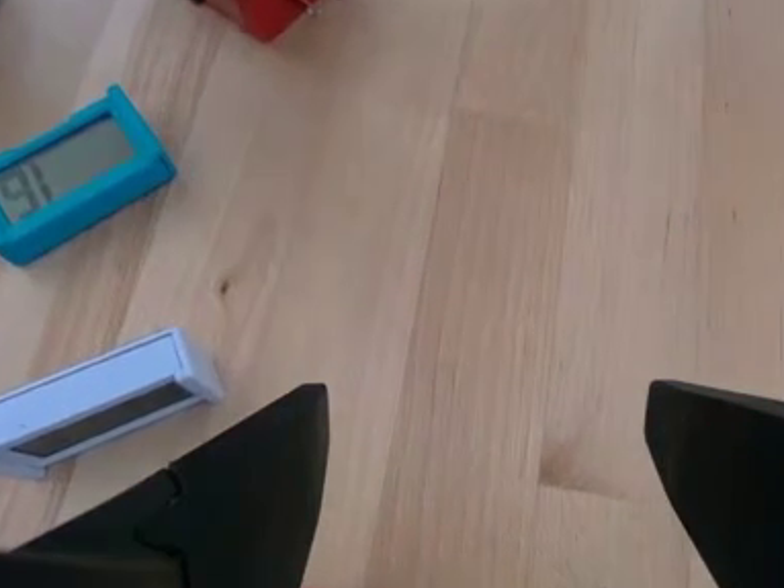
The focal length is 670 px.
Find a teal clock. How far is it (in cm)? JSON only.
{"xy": [56, 183], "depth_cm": 22.3}
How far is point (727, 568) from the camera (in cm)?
8.5
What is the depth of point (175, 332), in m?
0.18
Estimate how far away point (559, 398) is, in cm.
21.4
